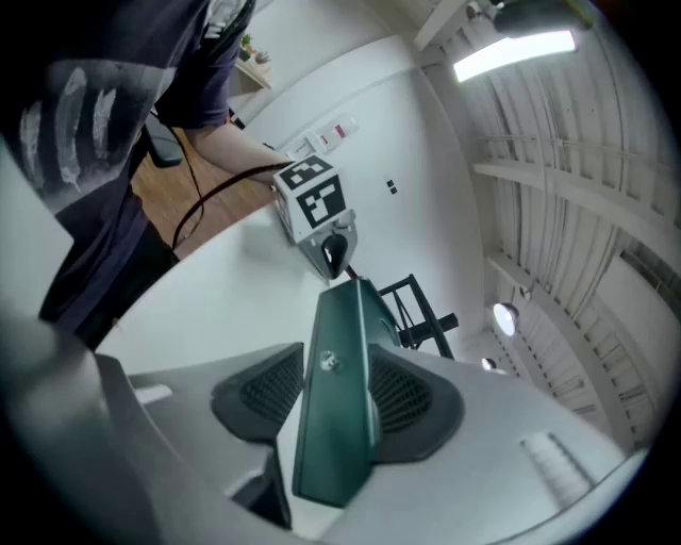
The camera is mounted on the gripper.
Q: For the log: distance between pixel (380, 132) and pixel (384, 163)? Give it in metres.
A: In the real scene, pixel (380, 132) and pixel (384, 163) are separated by 0.432 metres, point to point.
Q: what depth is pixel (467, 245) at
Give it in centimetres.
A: From where the picture was taken, pixel (467, 245) is about 249.9 centimetres away.
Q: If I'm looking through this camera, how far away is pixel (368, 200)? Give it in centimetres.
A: Along the camera's viewing axis, pixel (368, 200) is 228.3 centimetres out.
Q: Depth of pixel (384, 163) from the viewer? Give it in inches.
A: Pixel (384, 163) lies at roughly 77.9 inches from the camera.
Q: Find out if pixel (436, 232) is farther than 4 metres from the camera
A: No.
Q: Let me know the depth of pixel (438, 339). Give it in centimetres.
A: Measured from the camera, pixel (438, 339) is 94.0 centimetres away.
